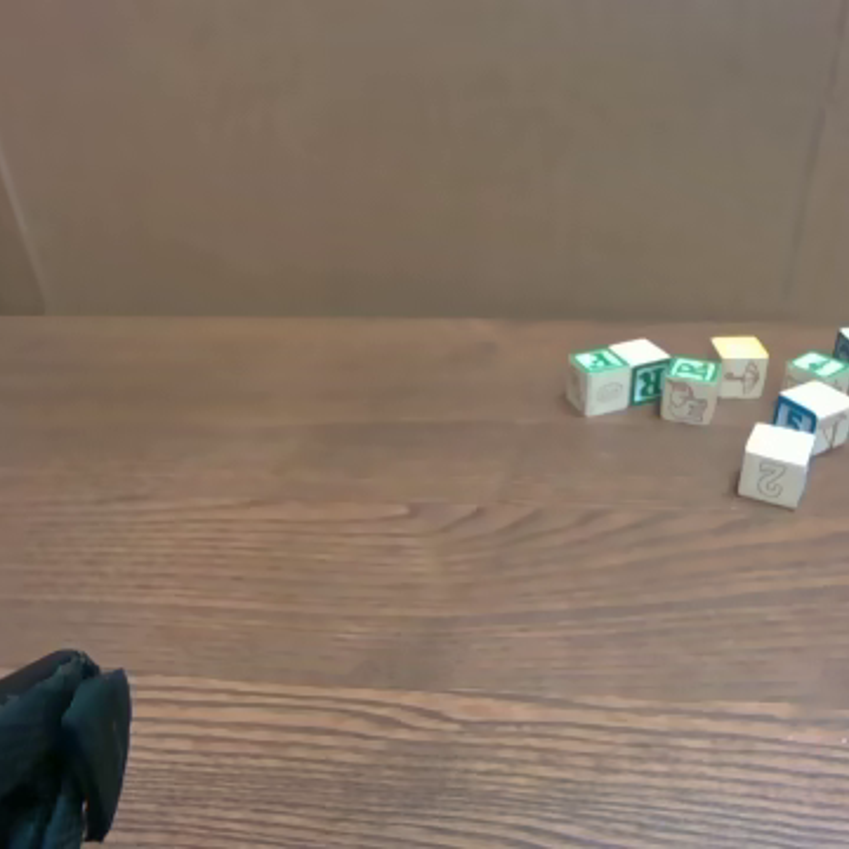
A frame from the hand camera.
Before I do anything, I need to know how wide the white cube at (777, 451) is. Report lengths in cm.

3.0 cm

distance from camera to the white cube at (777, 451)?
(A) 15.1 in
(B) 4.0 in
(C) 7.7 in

A

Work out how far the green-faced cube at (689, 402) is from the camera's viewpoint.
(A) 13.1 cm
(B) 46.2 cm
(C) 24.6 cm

B

